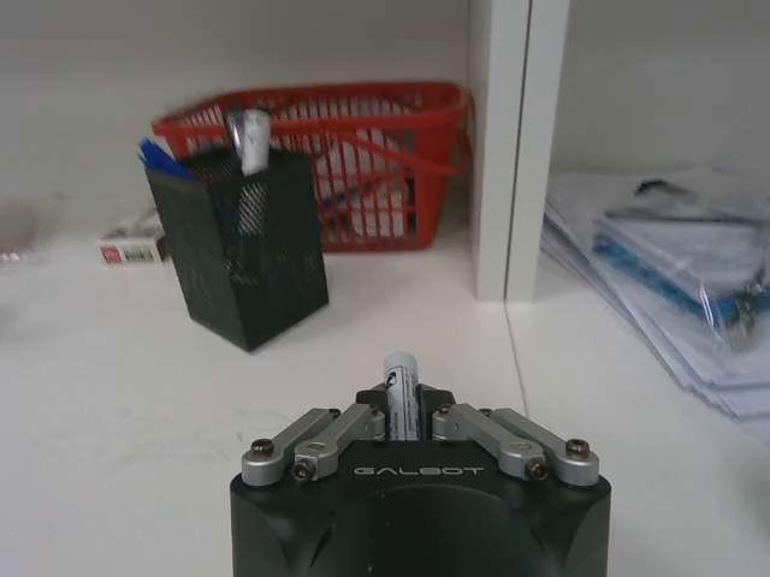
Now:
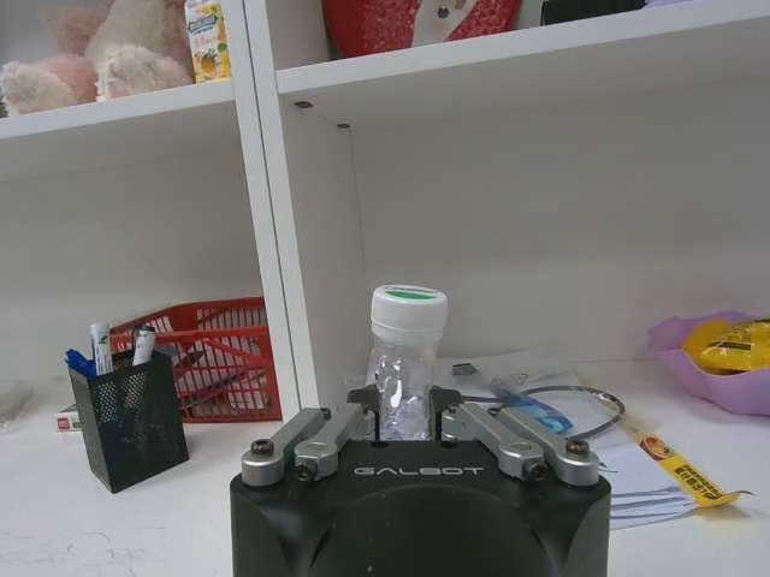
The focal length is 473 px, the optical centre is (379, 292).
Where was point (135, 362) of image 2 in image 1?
[248, 165]
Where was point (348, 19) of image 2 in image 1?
out of view
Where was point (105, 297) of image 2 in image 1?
[112, 80]
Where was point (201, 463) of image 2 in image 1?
[348, 308]
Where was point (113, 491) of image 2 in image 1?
[249, 348]
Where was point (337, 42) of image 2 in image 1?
out of view
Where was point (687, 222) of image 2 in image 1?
out of view
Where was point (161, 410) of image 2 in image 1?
[299, 236]
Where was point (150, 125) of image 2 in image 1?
out of view
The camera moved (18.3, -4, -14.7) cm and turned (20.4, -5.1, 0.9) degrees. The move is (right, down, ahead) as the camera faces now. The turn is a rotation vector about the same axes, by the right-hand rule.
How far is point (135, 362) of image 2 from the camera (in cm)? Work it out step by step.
In image 1: (248, 165)
Lens distortion: small
Corrected for the turn = (248, 165) rotated by (-20.4, 5.1, -0.9) degrees = (295, 339)
Parallax in x = 295 − 135 = 160 px
Pixels from centre = 295 − 379 = -84 px
Depth = (focal length × move right − pixels from centre × move ahead) ÷ parallax = (473 × 18.3 − (-84) × (-14.7)) ÷ 160 = (8655.9 − 1234.8) ÷ 160 = 7421.1 ÷ 160 = 46.4 cm
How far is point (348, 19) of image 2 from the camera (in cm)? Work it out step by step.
In image 1: out of view, so can't triangulate
Estimated depth ≈ 51.5 cm
